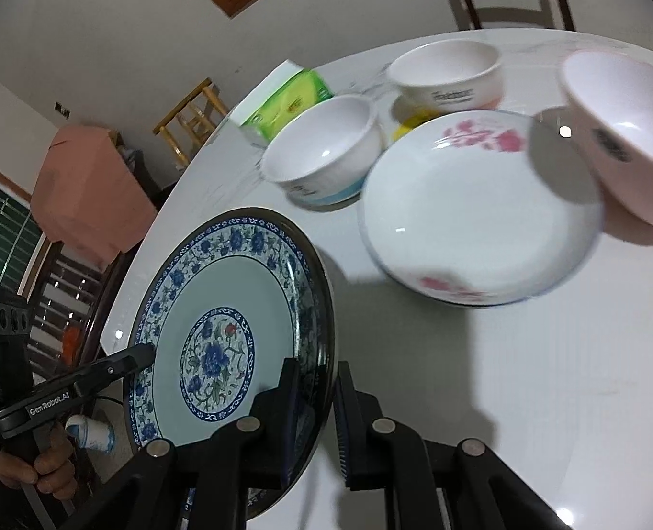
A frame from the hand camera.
1. the depth at pixel column 440, row 475? Tell me briefly.
0.060 m from the camera.
2. the depth at the pink-flowered dish at column 477, row 206? Answer in a sentence.
The depth is 0.194 m.
3. Estimate the true distance between pixel column 523, row 86 and pixel column 348, row 378. Tell me briefly.
Somewhere around 0.343 m.
4. Quick one: depth of pixel column 256, row 100? Answer in a sentence.
It's roughly 0.377 m from the lens.
5. pixel column 87, row 155 further from lens than pixel column 523, row 86
Reply YES or NO.
YES
6. Tell me: pixel column 179, row 422 or pixel column 317, row 204, which is nearer the camera? Answer in a sentence.
Pixel column 179, row 422 sits closer.
7. How far off is pixel column 256, row 100 from the pink-flowered dish at column 477, row 206? Tell me briefly.
0.344 m
